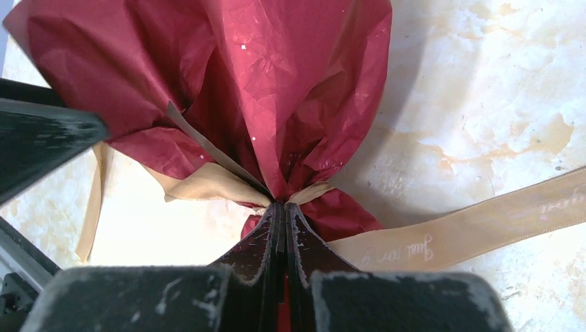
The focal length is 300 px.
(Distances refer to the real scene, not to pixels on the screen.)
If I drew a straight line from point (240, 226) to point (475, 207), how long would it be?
That's roughly 16.8cm.
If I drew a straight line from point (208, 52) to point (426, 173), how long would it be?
That's roughly 15.2cm.
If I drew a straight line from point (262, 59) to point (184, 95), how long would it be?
That's roughly 8.7cm.
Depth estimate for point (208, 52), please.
About 18.0cm from the camera.
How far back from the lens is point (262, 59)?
Around 11.6cm.
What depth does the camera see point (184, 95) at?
Maybe 18.3cm.
